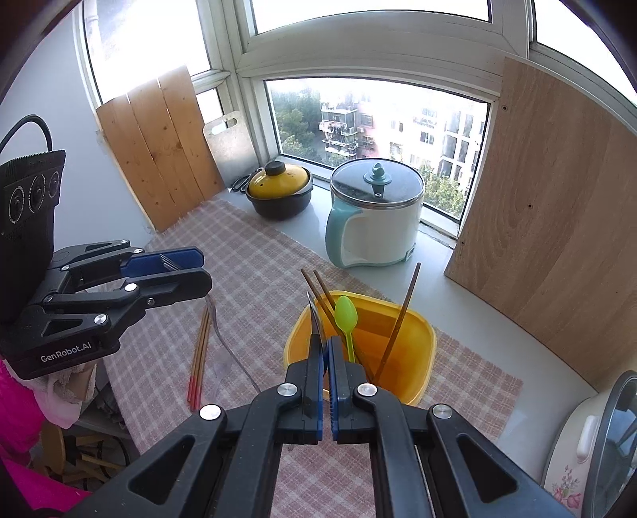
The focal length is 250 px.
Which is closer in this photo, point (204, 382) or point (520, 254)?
point (520, 254)

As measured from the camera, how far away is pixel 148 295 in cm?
10.7

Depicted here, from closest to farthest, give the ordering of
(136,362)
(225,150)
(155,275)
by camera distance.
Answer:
(155,275)
(136,362)
(225,150)

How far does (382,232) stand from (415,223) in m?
0.07

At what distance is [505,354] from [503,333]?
0.140 feet

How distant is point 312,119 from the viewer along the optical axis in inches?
23.21

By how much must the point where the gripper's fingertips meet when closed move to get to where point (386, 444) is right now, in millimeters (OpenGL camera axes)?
(17, -10, 75)

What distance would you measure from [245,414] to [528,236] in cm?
41.4

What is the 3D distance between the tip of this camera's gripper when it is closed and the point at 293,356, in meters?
0.13

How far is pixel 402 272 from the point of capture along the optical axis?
17.89 inches

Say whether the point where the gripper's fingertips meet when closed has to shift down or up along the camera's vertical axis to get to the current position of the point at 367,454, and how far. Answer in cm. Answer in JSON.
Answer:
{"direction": "down", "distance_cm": 20.8}

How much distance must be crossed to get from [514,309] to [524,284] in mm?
61

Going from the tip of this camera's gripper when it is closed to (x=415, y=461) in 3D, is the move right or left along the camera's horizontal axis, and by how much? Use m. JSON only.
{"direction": "right", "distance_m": 0.024}

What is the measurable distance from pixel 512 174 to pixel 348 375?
36.0 centimetres

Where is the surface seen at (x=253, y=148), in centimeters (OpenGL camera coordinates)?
(-22.6, 43.5, -72.4)

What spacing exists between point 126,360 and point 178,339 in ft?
0.51

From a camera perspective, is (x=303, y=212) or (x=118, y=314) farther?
(x=303, y=212)

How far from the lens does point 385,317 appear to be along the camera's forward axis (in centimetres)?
27.7

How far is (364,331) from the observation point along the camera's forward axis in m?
0.32

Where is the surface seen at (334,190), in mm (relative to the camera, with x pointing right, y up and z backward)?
(23, 145, -393)

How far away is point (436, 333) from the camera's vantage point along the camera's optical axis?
0.37 m

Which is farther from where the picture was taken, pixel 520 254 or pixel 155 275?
pixel 520 254

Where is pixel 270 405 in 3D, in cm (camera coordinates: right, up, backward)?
(-1.6, -4.2, -7.0)

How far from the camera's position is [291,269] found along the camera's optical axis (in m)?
0.48

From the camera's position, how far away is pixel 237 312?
1.432 feet

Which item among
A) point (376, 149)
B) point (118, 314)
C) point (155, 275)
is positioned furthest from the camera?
point (376, 149)

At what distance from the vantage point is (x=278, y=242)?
53.6cm
